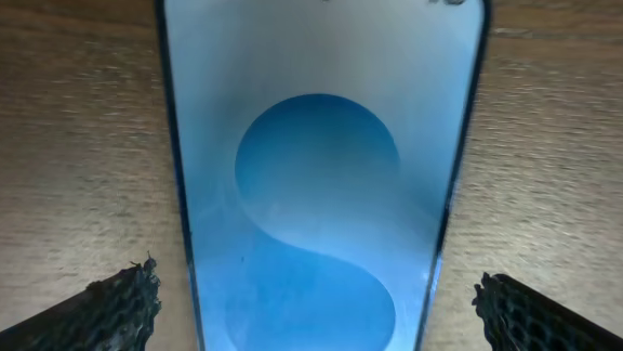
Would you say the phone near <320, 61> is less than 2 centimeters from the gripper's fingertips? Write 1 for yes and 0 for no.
0
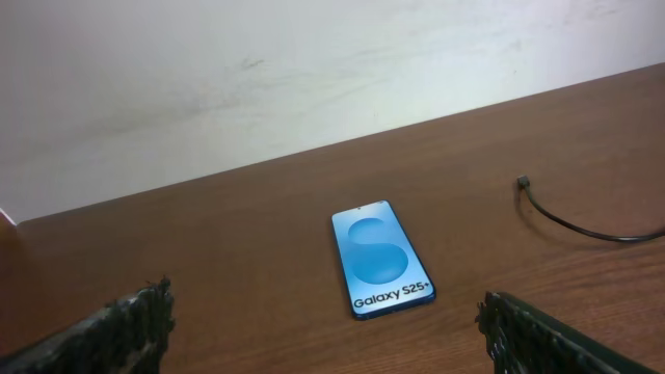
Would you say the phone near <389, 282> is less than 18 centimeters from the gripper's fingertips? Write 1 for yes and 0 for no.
0
